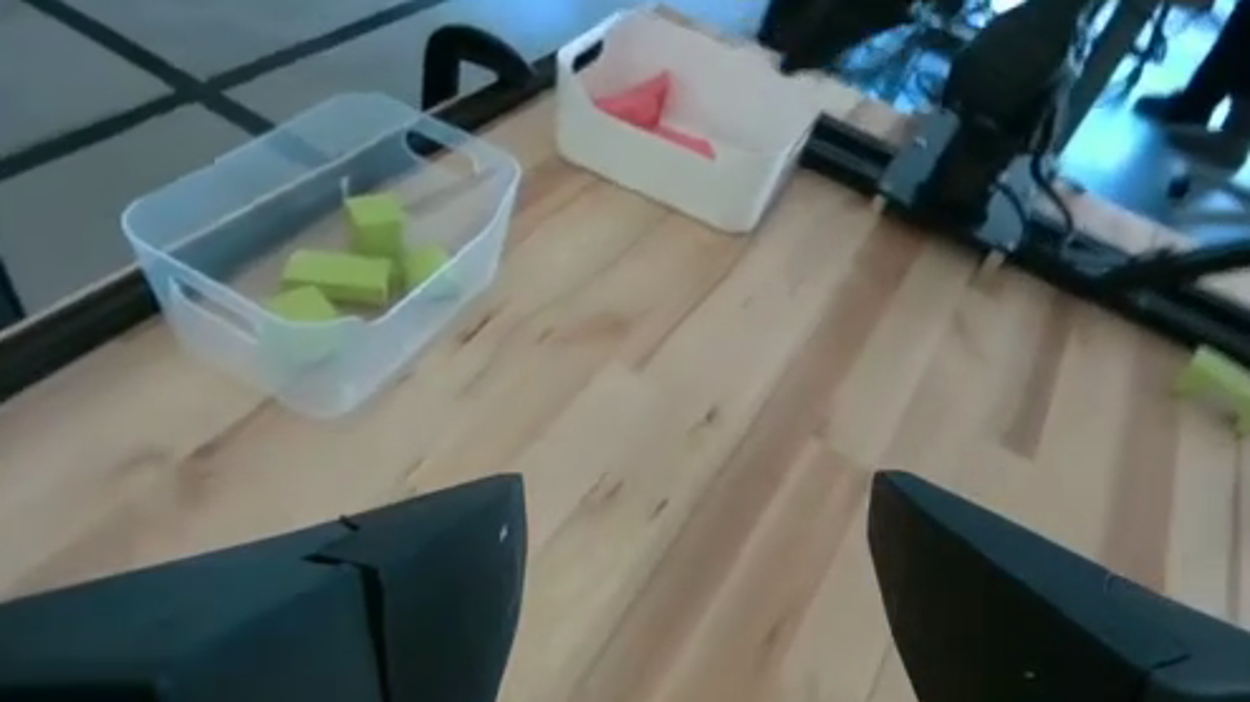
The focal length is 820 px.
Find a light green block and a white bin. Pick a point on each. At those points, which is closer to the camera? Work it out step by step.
Light green block: pixel (1215, 377), depth: about 60.0 cm
White bin: pixel (218, 226), depth: about 48.2 cm
Depths: 48.2 < 60.0
Closer to the camera: white bin
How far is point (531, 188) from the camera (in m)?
0.635
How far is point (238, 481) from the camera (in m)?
0.417
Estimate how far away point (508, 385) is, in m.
0.494
